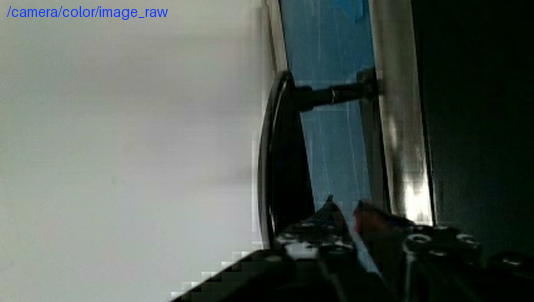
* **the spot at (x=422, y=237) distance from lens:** 5.1 inches
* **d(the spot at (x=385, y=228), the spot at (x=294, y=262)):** 2.1 inches
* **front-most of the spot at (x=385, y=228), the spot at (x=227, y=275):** the spot at (x=227, y=275)
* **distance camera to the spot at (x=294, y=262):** 4.3 inches
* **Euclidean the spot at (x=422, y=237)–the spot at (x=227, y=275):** 2.7 inches
